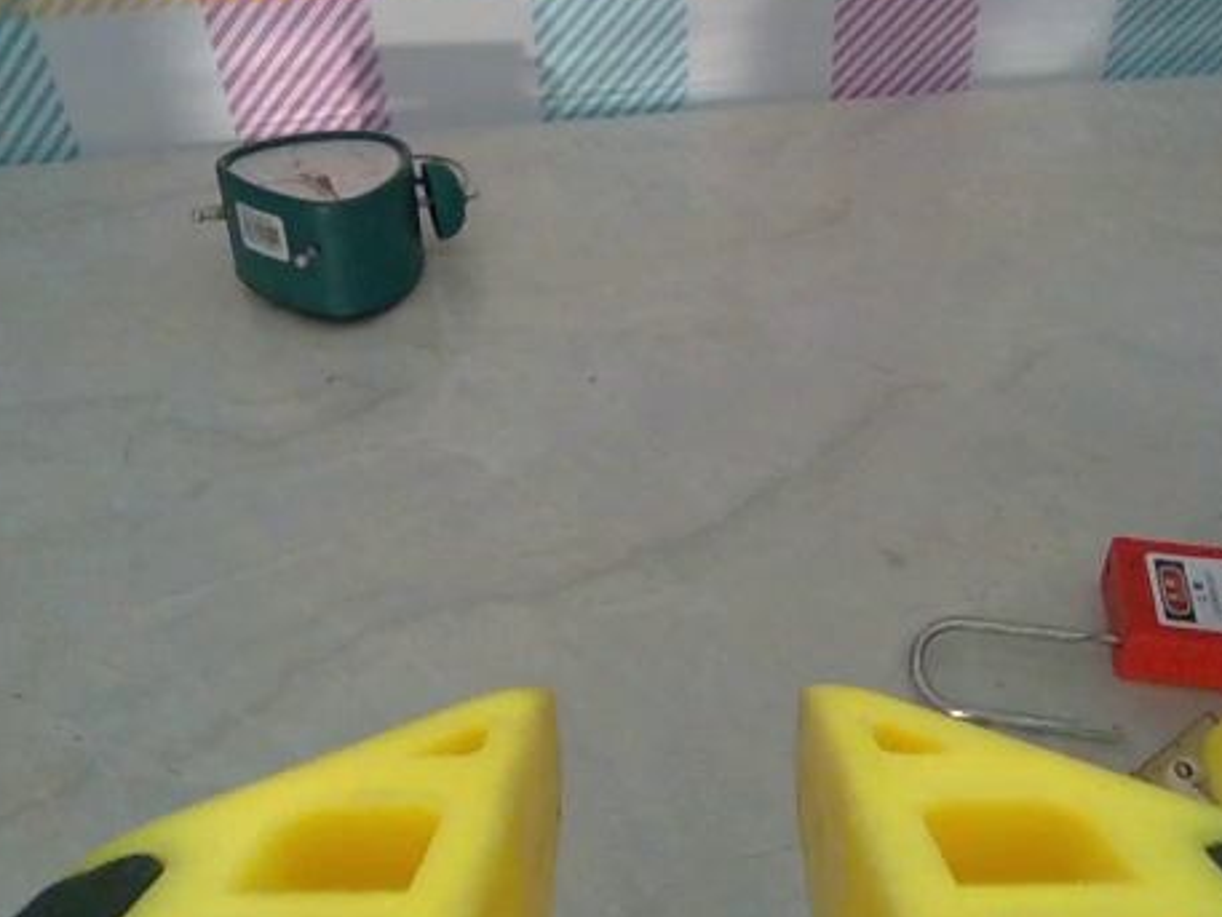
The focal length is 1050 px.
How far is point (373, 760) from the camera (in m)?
0.076
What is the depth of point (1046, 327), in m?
0.437
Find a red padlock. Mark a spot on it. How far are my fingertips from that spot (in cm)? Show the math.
Where the fingertips would meet: at (678, 745), depth ≈ 9.3 cm
Red padlock: at (1199, 616), depth ≈ 29.2 cm
Ahead = object depth - fingertip depth = 29.2 - 9.3 = 19.9 cm
Right of the fingertips ≈ 14.8 cm
Down from the fingertips ≈ 4.0 cm
Distance = sqrt(ahead^2 + right^2 + down^2) = sqrt(19.9^2 + 14.8^2 + 4.0^2) = 25.1 cm
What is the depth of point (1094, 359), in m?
0.419
